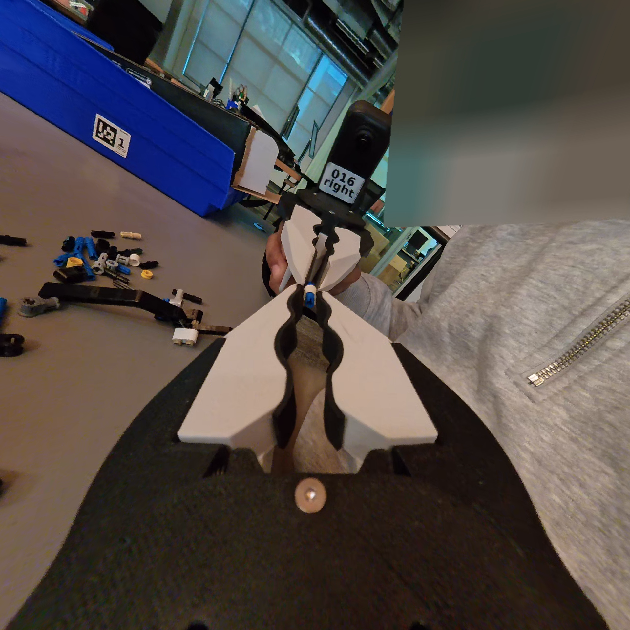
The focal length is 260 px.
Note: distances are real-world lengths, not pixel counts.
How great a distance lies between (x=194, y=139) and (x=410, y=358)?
381 mm

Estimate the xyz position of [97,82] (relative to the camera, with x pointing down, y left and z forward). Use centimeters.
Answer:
(-26.5, 24.8, 30.2)

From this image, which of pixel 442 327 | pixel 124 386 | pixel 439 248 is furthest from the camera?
pixel 439 248

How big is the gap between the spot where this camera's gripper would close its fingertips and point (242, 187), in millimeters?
345

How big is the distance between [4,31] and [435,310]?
544 millimetres

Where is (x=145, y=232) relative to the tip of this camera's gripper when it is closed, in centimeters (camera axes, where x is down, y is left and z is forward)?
(-7.0, 17.2, 11.5)

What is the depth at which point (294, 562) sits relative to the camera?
0.04m

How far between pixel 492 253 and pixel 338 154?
175mm

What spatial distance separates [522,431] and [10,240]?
0.33m

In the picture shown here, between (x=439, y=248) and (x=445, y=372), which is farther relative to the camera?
(x=439, y=248)

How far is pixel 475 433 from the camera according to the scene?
6.5cm

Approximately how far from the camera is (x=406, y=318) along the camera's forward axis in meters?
0.35

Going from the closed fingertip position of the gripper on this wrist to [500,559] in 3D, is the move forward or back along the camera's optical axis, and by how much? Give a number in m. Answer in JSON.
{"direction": "back", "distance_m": 0.110}

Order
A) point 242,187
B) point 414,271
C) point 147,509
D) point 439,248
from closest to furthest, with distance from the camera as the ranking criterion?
point 147,509
point 242,187
point 439,248
point 414,271

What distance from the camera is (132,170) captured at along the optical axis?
35.4 centimetres

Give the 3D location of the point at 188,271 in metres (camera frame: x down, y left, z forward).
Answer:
(-0.043, 0.124, 0.260)

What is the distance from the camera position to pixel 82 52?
288 mm

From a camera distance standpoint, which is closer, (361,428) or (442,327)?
(361,428)

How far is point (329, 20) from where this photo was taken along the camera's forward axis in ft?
13.68

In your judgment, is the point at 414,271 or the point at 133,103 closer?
the point at 133,103

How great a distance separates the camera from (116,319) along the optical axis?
0.557 feet

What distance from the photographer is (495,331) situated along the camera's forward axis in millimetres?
206

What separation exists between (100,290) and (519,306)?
0.28 meters

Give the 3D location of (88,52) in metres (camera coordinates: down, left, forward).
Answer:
(-0.286, 0.247, 0.288)

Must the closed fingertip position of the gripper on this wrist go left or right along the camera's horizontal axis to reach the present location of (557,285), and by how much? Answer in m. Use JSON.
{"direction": "right", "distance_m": 0.171}

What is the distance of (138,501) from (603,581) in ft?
0.58

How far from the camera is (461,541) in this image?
0.04 meters
